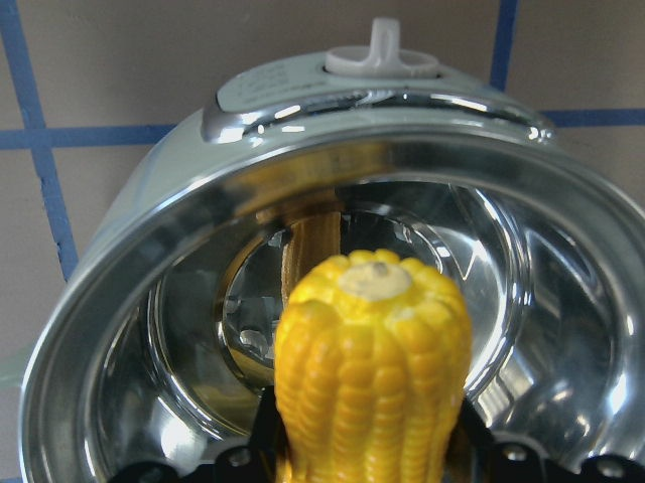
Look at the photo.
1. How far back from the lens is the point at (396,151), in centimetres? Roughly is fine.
13 cm
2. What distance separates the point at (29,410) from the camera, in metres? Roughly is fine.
0.14 m
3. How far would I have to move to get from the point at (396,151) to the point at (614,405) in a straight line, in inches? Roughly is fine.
6 in
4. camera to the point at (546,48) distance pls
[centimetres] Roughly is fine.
25 cm
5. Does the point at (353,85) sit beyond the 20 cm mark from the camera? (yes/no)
no
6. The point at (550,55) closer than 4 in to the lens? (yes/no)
no
